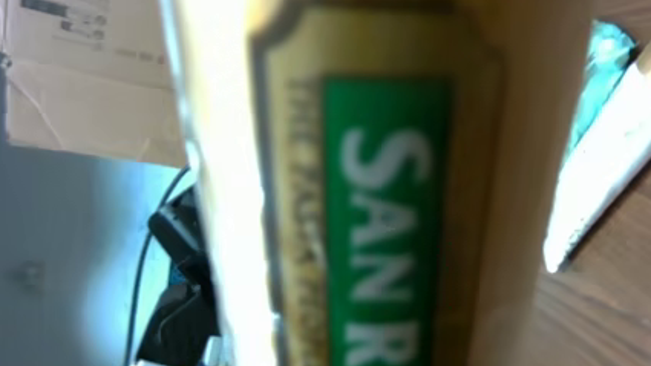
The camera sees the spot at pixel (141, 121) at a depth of 82 centimeters.
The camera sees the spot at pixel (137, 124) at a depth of 82 centimeters.
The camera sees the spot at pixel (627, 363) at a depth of 34 centimeters.
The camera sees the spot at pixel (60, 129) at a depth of 81 centimeters.
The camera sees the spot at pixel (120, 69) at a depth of 80 centimeters.
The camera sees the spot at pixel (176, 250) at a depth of 48 centimeters.
